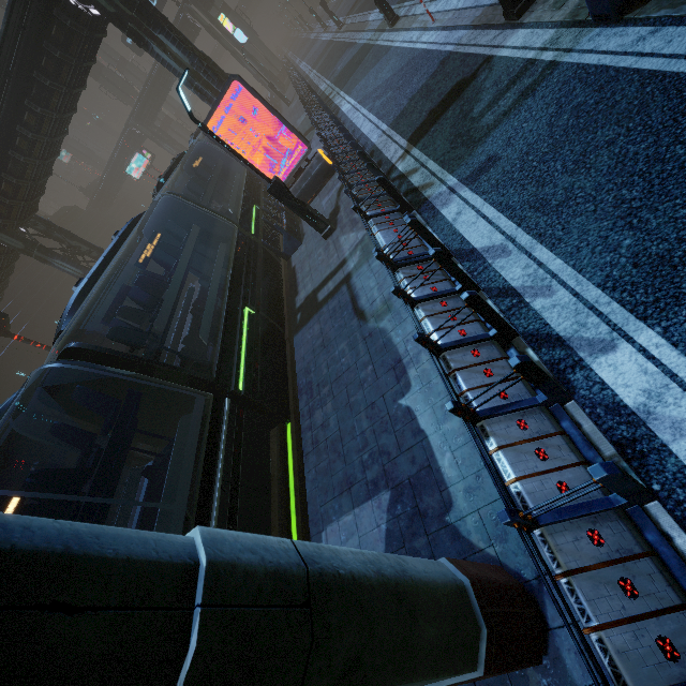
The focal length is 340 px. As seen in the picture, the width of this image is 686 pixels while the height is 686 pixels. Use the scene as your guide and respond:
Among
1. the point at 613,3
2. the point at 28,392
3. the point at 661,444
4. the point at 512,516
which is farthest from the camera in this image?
the point at 28,392

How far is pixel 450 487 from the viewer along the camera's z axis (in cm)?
479

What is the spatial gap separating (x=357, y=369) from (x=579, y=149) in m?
5.52

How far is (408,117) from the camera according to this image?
11.3m

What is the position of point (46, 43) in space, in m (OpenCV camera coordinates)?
(-12.42, -12.56, 14.38)

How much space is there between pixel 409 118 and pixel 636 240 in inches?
364

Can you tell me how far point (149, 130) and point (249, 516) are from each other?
50653 mm

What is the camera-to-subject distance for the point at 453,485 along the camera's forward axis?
4766 mm

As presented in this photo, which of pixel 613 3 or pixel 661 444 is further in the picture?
pixel 613 3

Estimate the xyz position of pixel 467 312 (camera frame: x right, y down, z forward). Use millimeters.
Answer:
(1984, -485, 5449)

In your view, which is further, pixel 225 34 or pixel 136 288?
pixel 225 34

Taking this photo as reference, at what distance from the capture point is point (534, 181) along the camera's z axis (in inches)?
240

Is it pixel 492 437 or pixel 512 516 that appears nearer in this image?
pixel 512 516

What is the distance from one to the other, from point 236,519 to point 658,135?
858 cm

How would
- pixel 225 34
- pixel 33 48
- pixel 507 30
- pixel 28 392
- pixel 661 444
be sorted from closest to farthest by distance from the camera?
pixel 661 444
pixel 507 30
pixel 33 48
pixel 28 392
pixel 225 34

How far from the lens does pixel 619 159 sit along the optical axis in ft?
16.6

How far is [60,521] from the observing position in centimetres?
155

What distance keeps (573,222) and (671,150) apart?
4.28 ft

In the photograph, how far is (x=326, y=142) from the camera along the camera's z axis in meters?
14.7

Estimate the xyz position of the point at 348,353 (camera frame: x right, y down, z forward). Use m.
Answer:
(0.14, 0.24, 8.01)

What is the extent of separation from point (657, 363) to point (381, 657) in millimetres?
3911

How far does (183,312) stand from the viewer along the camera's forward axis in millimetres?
11828

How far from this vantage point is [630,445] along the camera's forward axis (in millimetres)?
3553
